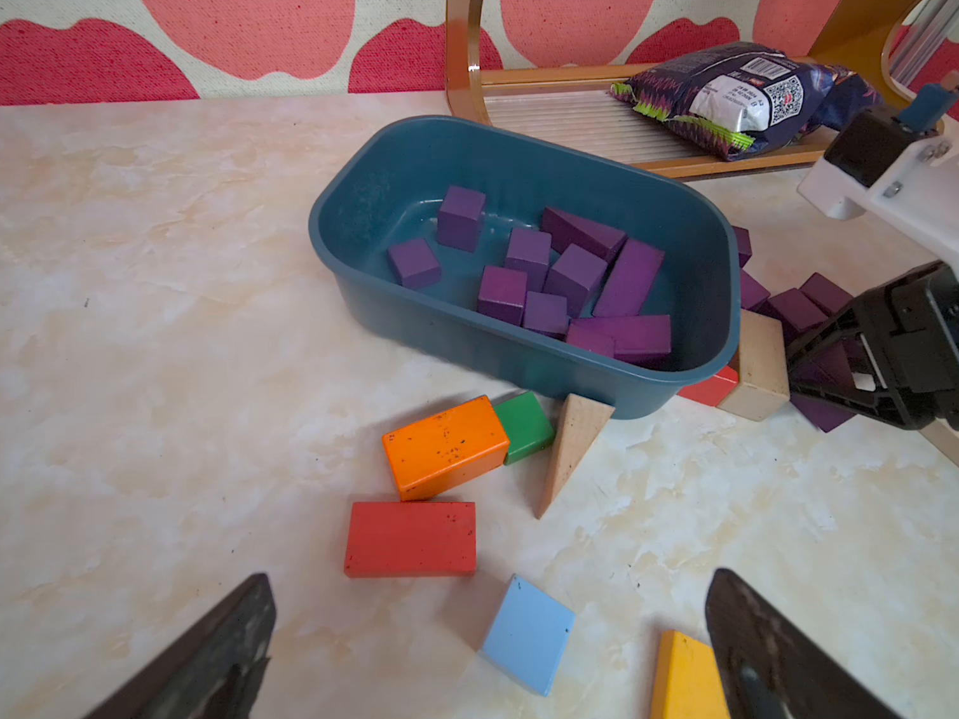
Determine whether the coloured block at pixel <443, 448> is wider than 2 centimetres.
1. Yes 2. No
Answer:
1
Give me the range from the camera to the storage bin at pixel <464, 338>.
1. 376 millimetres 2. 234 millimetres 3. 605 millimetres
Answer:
2
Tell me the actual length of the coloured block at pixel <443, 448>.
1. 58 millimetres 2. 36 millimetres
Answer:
1
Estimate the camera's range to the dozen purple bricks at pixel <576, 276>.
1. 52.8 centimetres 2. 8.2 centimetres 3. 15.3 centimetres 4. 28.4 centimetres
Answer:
4
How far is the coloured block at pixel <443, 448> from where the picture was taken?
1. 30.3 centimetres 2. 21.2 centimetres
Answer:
2
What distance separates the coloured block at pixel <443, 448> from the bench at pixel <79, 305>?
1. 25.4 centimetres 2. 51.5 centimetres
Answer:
1
